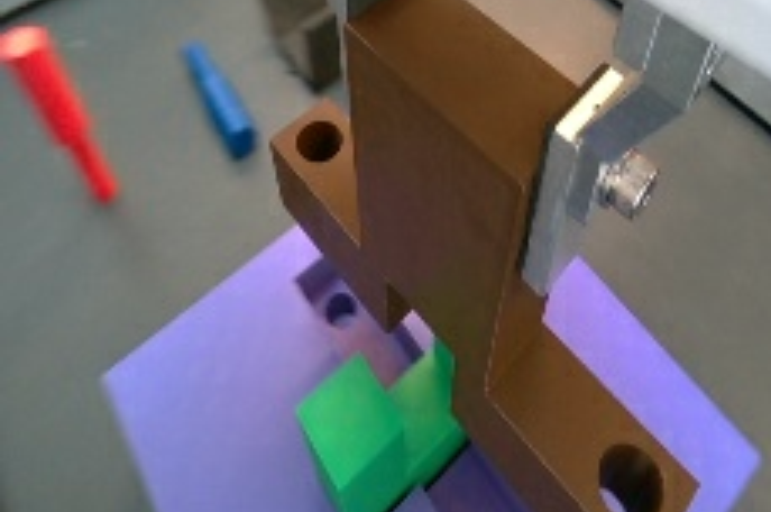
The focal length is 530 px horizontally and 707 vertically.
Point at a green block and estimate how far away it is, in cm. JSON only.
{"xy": [355, 432], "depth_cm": 19.4}
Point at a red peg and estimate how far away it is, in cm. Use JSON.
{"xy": [31, 52], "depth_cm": 29.9}
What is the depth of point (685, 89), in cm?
9.1
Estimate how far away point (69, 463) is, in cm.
29.8
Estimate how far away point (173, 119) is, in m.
0.416
